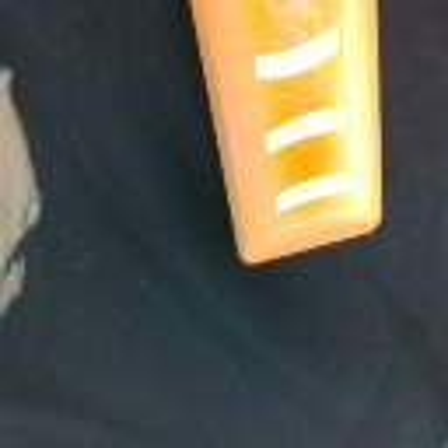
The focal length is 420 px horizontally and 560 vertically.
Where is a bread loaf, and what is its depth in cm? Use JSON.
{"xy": [292, 117], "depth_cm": 11.0}
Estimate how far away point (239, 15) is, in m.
0.104
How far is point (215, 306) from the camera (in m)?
0.166
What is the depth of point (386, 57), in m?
0.125
